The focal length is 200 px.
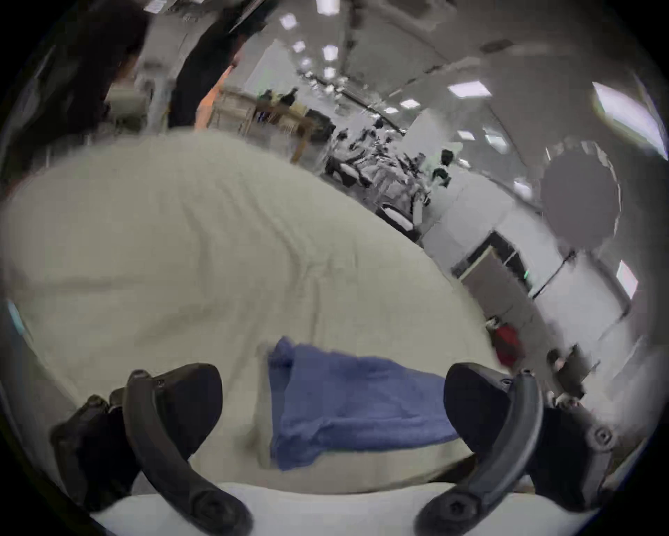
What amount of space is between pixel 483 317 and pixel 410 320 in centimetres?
97.4

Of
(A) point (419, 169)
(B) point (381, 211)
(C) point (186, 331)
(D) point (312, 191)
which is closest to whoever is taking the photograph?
(C) point (186, 331)

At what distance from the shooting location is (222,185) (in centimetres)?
40.9

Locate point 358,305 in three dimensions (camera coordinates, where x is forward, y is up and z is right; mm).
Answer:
(373, -71, 46)

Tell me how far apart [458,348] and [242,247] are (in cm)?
64.7

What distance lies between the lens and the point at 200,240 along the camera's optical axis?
25.6 centimetres

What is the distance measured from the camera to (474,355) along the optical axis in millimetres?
564

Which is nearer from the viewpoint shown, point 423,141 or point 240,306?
point 240,306

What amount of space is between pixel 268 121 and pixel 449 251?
630.0 cm

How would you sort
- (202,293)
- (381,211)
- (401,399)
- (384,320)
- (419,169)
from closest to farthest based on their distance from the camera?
(202,293)
(401,399)
(384,320)
(419,169)
(381,211)

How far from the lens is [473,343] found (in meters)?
0.64

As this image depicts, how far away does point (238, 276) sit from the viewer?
10.14 inches

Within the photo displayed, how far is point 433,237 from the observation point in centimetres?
322.6

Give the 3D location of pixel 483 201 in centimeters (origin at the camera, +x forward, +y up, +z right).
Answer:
(247.7, 107.0, 237.2)

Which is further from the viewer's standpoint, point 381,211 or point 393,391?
point 381,211

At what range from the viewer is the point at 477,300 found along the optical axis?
3.816 ft

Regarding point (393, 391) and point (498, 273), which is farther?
point (498, 273)

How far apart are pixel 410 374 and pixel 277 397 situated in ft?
0.80

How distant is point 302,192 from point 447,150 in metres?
2.55

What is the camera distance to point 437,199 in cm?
337.3

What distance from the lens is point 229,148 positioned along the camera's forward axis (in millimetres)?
648

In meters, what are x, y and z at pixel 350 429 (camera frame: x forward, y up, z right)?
(0.187, -0.192, 0.019)

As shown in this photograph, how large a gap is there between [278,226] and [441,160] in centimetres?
276.0
